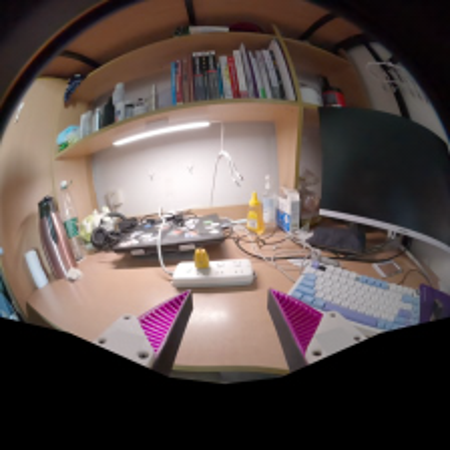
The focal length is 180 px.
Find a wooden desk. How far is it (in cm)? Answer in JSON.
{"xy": [121, 302], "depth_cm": 31.9}
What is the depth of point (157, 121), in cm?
48.4
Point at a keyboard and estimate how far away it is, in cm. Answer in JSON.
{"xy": [366, 296], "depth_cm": 22.1}
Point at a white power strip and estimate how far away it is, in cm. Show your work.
Location: (213, 274)
Endpoints: (173, 276), (253, 272)
Apparent size = √((253 − 173)² + (276 − 272)²) = 80 px
Actual size ≈ 17.8 cm
Distance from the camera = focal length × actual size / apparent size = 180 × 17.8 / 80 = 40.0 cm
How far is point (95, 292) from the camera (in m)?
0.34
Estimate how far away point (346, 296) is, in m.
0.24
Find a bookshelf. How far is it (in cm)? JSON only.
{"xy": [211, 81], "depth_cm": 43.5}
